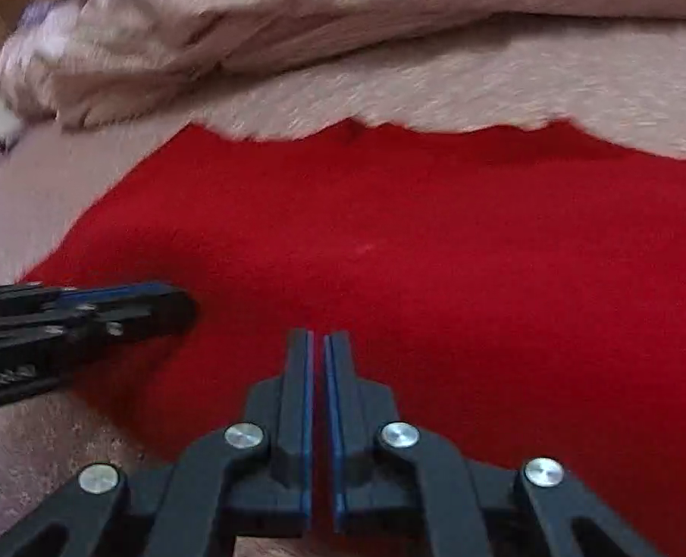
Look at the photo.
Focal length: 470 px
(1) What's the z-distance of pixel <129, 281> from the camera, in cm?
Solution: Roughly 21.3 cm from the viewpoint.
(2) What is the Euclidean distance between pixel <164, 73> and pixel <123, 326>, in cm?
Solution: ~40.7 cm
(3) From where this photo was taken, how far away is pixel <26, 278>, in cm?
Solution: Approximately 25.8 cm.
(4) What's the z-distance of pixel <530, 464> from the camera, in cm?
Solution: 7.3 cm.
